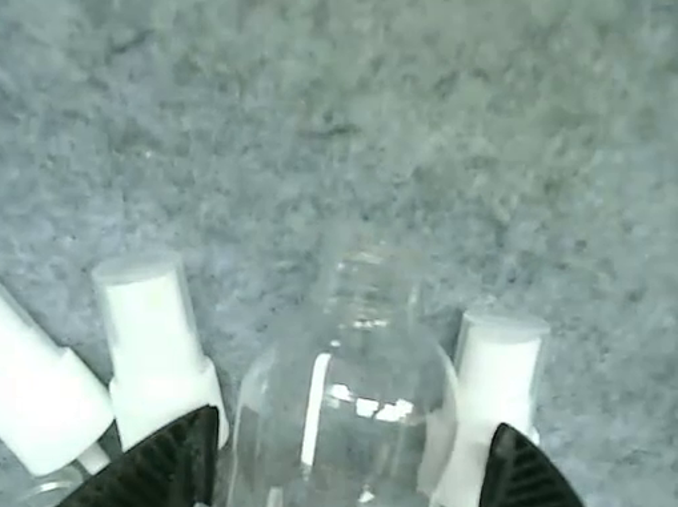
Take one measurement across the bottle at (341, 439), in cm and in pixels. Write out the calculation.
Physical span ≈ 4.0 cm
Edges: (237, 419), (423, 456)
Span in pixels = √((423 − 237)² + (456 − 419)²) = 190 px
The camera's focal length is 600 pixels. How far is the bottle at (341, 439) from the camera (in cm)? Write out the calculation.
Depth = focal length × physical span ÷ span in pixels = 600 × 4.0 ÷ 190 = 12.6 cm
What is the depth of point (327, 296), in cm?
12.8
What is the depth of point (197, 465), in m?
0.11
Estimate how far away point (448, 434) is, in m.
0.13
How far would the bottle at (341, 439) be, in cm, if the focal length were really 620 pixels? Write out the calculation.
Depth = focal length × physical span ÷ span in pixels = 620 × 4.0 ÷ 190 = 13.1 cm
